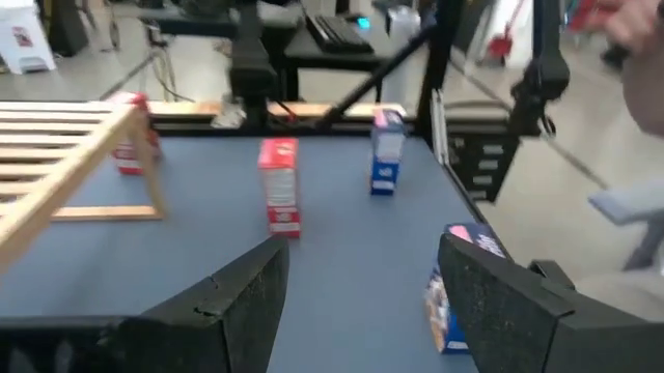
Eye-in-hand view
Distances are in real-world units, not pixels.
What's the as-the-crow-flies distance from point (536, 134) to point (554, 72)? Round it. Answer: Roughly 0.15 m.
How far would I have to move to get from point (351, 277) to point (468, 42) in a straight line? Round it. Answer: Roughly 4.18 m.
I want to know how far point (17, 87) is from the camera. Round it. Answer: Roughly 2.86 m.
